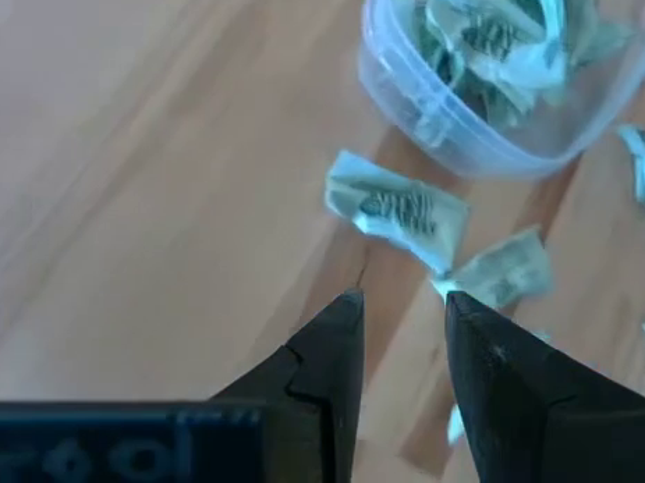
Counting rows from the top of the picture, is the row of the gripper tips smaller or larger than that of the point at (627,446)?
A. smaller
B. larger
A
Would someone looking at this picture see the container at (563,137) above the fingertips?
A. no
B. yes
B
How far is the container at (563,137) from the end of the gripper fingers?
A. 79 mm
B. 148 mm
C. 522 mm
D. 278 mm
B
